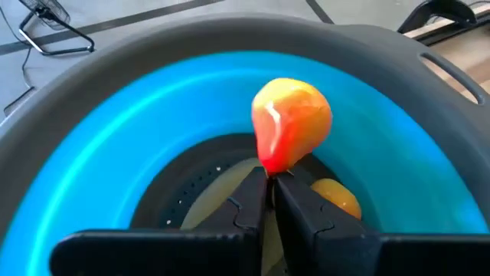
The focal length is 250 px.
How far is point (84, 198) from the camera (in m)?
0.10
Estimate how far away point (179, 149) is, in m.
0.14
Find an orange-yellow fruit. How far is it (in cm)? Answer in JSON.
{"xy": [327, 187], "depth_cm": 14.3}
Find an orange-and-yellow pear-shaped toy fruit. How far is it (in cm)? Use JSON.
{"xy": [292, 113], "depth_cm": 9.3}
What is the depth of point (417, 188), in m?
0.12
